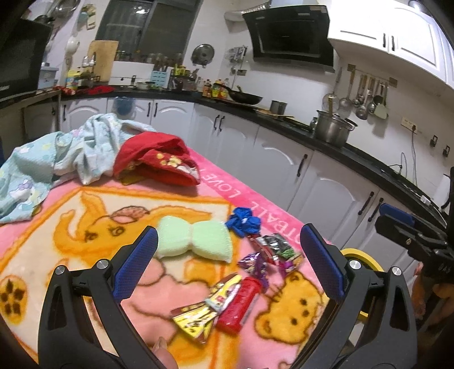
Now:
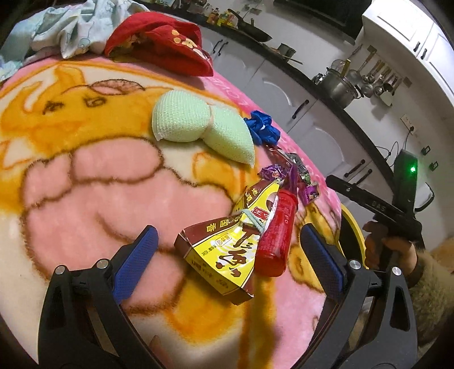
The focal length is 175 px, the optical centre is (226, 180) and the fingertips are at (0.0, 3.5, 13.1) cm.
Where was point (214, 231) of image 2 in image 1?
[187, 310]
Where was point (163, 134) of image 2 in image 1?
[162, 255]
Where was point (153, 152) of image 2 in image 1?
[158, 265]
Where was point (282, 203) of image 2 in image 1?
[243, 288]
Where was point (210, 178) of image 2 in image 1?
[195, 277]
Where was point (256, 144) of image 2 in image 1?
[240, 237]
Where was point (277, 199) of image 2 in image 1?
[238, 286]
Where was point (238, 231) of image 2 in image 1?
[205, 309]
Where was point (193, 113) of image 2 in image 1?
[178, 237]
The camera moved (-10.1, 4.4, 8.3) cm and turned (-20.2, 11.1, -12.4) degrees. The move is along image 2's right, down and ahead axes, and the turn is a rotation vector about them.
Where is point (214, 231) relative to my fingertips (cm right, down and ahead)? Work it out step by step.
Same point in image 1: (187, 310)
Lens distortion: too large to triangulate
Estimated depth ≈ 10.6 cm
Right of the camera = (x − centre x) × depth / focal length = (214 − 226) × 10.6 / 175 = -0.7 cm
Down from the camera = (y − centre y) × depth / focal length = (231 − 180) × 10.6 / 175 = 3.1 cm
Offset = (right, down, depth) − fingertips = (-0.7, 3.1, 10.6) − (0.0, 3.5, 13.1) = (-0.7, -0.4, -2.5) cm
Between the fingers? yes
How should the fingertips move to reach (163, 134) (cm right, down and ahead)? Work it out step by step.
Same point in image 1: (162, 255)
Lens distortion: too large to triangulate
Estimated depth ≈ 15.4 cm
Right of the camera ≈ -6.0 cm
Down from the camera ≈ -4.4 cm
Offset = (right, down, depth) − fingertips = (-6.0, -4.4, 15.4) − (0.0, 3.5, 13.1) = (-6.0, -7.9, 2.3) cm
Between the fingers? no
